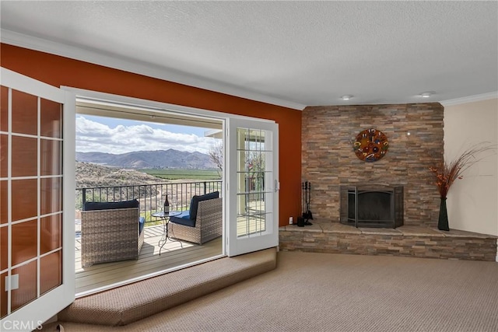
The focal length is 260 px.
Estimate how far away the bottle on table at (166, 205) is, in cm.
451.6
